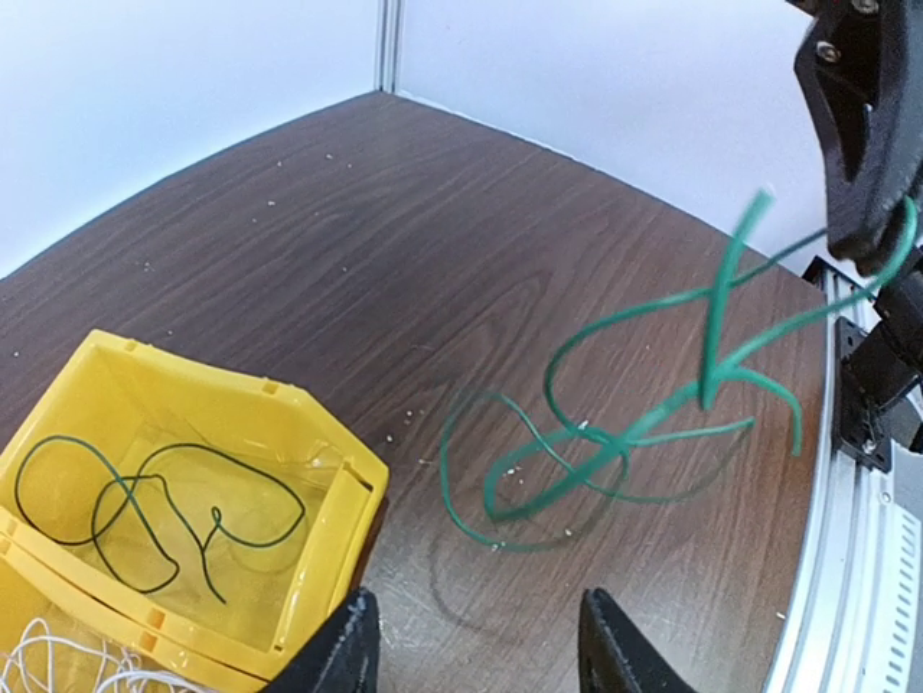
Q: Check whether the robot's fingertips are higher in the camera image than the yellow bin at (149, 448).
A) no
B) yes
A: A
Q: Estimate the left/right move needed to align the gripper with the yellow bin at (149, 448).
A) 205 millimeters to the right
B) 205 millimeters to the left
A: B
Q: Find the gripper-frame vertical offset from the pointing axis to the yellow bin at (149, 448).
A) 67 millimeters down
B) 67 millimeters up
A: A
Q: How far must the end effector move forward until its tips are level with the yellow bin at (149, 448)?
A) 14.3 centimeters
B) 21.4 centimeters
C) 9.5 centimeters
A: A
